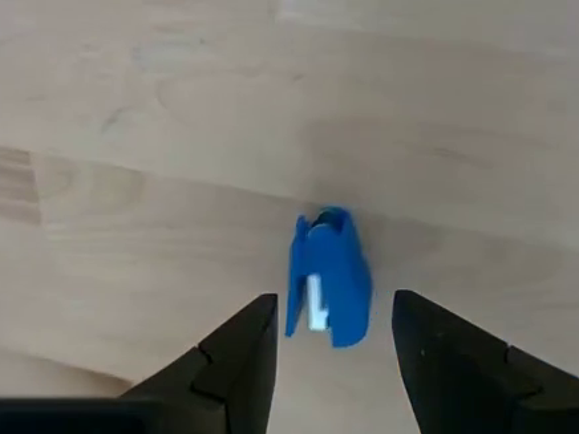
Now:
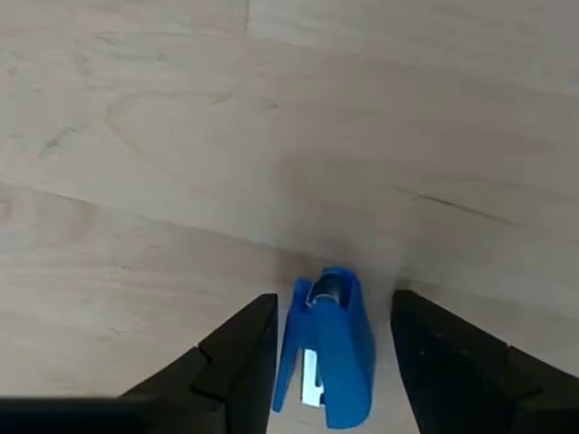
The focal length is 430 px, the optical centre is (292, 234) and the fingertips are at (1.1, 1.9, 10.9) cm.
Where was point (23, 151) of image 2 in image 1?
[84, 130]
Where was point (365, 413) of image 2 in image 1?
[364, 331]
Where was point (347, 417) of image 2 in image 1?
[349, 336]
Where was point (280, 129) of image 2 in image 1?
[305, 98]
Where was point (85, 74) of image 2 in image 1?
[138, 60]
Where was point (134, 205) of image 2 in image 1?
[179, 171]
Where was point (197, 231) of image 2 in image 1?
[232, 190]
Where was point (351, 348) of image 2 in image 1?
[349, 271]
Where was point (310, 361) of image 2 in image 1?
[314, 288]
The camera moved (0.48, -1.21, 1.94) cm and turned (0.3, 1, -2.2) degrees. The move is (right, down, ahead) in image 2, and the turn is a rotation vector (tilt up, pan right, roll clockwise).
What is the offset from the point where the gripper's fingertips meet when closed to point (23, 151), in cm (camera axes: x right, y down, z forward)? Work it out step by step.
Match in image 1: (84, 130)
Lens distortion: small
Without the rotation = (84, 130) rotated by (-0.3, -1, 2.2) degrees = (79, 123)
Parallax in x = 79 - 23 = 56 px
Pixels from centre = 79 - 292 = -213 px
Depth = (focal length × move right - pixels from centre × move ahead) / parallax = (430 × 0.48 - (-213) × 1.94) / 56 = (206.4 - (-413.22)) / 56 = 619.62 / 56 = 11.1 cm
Right of the camera = (x - centre x) × depth / focal length = (23 - 292) × 11.1 / 430 = -6.9 cm
Down from the camera = (y - centre y) × depth / focal length = (151 - 234) × 11.1 / 430 = -2.1 cm
Offset = (right, down, depth) - fingertips = (-6.9, -2.1, 11.1) - (1.1, 1.9, 10.9) = (-8.0, -4.0, 0.2) cm
Would the fingertips close on that exact spot? no
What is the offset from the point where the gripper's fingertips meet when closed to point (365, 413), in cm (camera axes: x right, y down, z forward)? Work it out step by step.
Match in image 1: (364, 331)
Lens distortion: small
Without the rotation = (364, 331) rotated by (-0.3, -1, 2.2) degrees = (353, 336)
Parallax in y = 336 - 413 = -77 px
Pixels from centre = 336 - 234 = 102 px
Depth = (focal length × move down - pixels from centre × move ahead) / parallax = (430 × (-1.21) - 102 × 1.94) / (-77) = (-520.3 - 197.88) / (-77) = -718.18 / (-77) = 9.3 cm
Right of the camera = (x - centre x) × depth / focal length = (365 - 292) × 9.3 / 430 = 1.6 cm
Down from the camera = (y - centre y) × depth / focal length = (413 - 234) × 9.3 / 430 = 3.9 cm
Offset = (right, down, depth) - fingertips = (1.6, 3.9, 9.3) - (1.1, 1.9, 10.9) = (0.5, 2.0, -1.6) cm
Would the fingertips close on that exact spot? maybe
